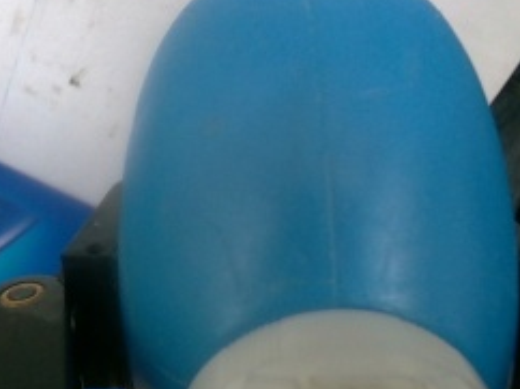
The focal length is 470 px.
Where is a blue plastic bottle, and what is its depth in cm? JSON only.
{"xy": [319, 194], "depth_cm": 6.6}
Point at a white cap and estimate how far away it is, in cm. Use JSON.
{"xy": [340, 379], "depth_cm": 5.1}
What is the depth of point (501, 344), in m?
0.068
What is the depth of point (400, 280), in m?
0.063
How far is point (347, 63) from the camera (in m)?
0.072
